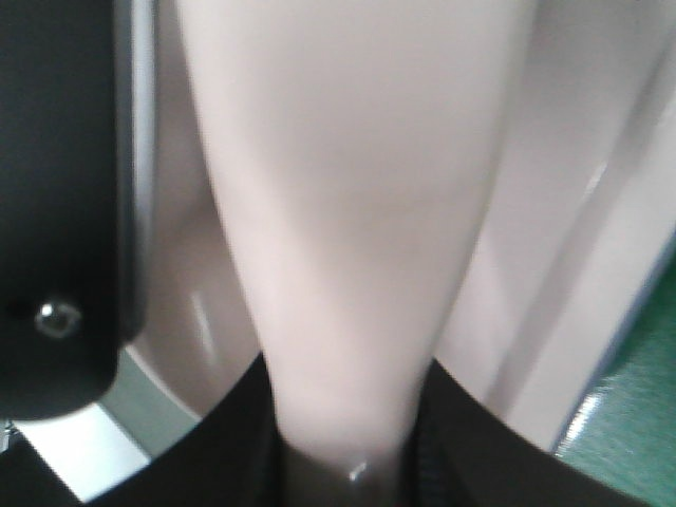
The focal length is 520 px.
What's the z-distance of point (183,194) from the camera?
about 6.6in

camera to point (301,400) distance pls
about 3.4in

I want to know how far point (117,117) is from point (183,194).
about 3.4in

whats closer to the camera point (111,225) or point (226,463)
point (226,463)

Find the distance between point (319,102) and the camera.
about 2.6in

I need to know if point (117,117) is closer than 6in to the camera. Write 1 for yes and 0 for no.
1

